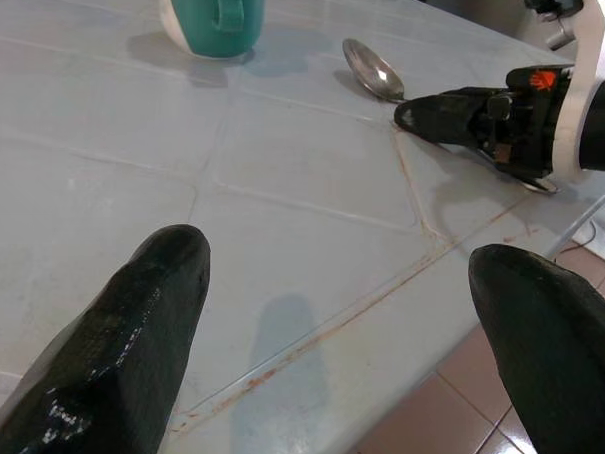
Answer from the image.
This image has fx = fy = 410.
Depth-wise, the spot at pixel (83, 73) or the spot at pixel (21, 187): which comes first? the spot at pixel (21, 187)
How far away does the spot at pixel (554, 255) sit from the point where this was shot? ~21.0cm
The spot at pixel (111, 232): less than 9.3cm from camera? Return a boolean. false
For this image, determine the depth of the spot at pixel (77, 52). ~28.7cm
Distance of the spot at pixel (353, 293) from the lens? ~16.7cm
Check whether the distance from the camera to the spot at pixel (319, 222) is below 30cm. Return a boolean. true
